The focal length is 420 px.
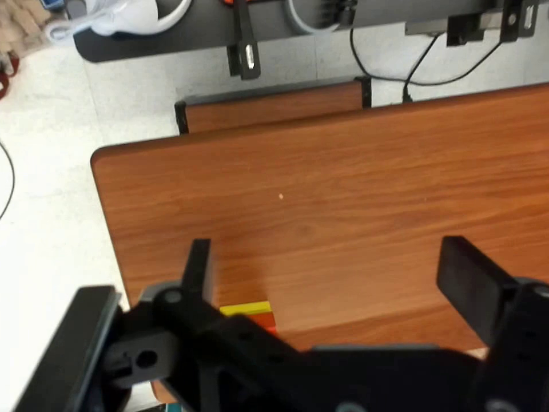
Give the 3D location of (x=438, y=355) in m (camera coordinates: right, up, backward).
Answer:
(0.037, -0.034, -0.096)

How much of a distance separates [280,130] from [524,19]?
24.9cm

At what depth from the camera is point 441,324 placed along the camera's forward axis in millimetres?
565

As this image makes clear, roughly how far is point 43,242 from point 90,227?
0.148 metres

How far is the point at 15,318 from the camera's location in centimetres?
130.3

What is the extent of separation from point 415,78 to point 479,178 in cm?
79.3

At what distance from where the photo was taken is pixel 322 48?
112.7 cm

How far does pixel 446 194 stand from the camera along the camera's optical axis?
49.2 centimetres

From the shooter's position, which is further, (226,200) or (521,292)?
(226,200)

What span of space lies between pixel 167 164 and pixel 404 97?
0.949 meters

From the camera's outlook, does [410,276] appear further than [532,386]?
Yes

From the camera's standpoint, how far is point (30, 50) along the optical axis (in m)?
1.031

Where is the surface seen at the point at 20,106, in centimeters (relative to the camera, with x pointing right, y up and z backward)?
(-66.9, 26.2, -107.8)

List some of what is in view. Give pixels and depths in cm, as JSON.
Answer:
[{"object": "table", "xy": [359, 171], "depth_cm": 46.8}]

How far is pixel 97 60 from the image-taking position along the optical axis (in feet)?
1.307

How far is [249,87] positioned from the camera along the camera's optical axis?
44.93 inches

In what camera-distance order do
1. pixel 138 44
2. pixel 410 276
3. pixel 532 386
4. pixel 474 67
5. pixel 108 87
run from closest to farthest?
1. pixel 532 386
2. pixel 138 44
3. pixel 410 276
4. pixel 108 87
5. pixel 474 67

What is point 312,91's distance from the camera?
1109mm
